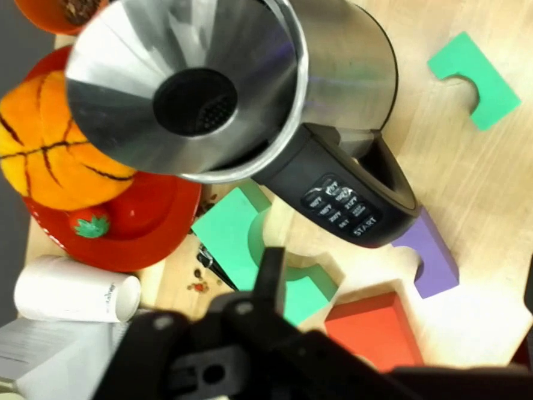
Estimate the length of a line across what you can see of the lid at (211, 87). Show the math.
True size ≈ 9.9 cm
Edges: (67, 87), (294, 87)
Size in the image = 294 - 67 = 227 px
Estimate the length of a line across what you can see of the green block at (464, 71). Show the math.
True size ≈ 7.5 cm
Edges: (444, 46), (501, 117)
Size in the image = sqrt((501 - 444)^2 + (117 - 46)^2) = 91 px
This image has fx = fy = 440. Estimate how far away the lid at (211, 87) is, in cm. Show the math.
Distance from the camera = focal length * true size / size in the image = 440 * 9.9 / 227 = 19.2 cm
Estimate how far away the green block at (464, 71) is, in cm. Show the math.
Distance from the camera = focal length * true size / size in the image = 440 * 7.5 / 91 = 36.3 cm
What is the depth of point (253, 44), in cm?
19.4
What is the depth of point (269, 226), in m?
0.49
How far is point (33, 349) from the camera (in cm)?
48.8
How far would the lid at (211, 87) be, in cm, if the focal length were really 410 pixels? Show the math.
Distance from the camera = focal length * true size / size in the image = 410 * 9.9 / 227 = 17.9 cm
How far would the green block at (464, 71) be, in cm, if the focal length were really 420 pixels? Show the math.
Distance from the camera = focal length * true size / size in the image = 420 * 7.5 / 91 = 34.6 cm
